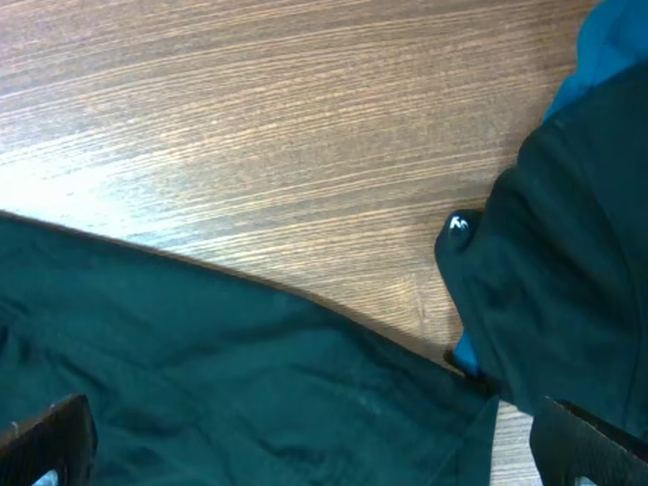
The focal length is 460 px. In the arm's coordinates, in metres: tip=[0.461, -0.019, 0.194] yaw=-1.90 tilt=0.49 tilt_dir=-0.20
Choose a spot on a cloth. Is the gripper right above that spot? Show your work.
Cloth: at (263, 406)
Spot straight below the gripper: (345, 322)
Gap right in the picture ~ -0.054 m
Gap up in the picture ~ -0.055 m
Picture right, in the arm's axes = (cos(yaw), sin(yaw)) = (cos(-1.90), sin(-1.90)) = (-0.323, -0.946)
Picture up, in the arm's axes = (-sin(yaw), cos(yaw)) = (0.946, -0.323)
Move = gap right * picture right + gap up * picture up = -0.054 * (-0.323, -0.946) + (-0.055) * (0.946, -0.323) = (-0.035, 0.069) m
New position = tip + move = (0.461, -0.019) + (-0.035, 0.069) = (0.426, 0.050) m
Distance to move = sqrt((-0.035)**2 + 0.069**2) = 0.077 m
Lined up (within 0.02 m)? 0.077 >= 0.02, so no
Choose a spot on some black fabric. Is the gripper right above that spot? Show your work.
Black fabric: at (575, 264)
Spot straight below the gripper: (345, 322)
Gap right in the picture ~ 0.134 m
Gap up in the picture ~ 0.037 m
Picture right, in the arm's axes = (cos(yaw), sin(yaw)) = (cos(-1.90), sin(-1.90)) = (-0.323, -0.946)
Picture up, in the arm's axes = (-sin(yaw), cos(yaw)) = (0.946, -0.323)
Move = gap right * picture right + gap up * picture up = 0.134 * (-0.323, -0.946) + 0.037 * (0.946, -0.323) = (-0.008, -0.139) m
New position = tip + move = (0.461, -0.019) + (-0.008, -0.139) = (0.453, -0.158) m
Distance to move = sqrt((-0.008)**2 + (-0.139)**2) = 0.139 m
Lined up (within 0.02 m)? 0.139 >= 0.02, so no
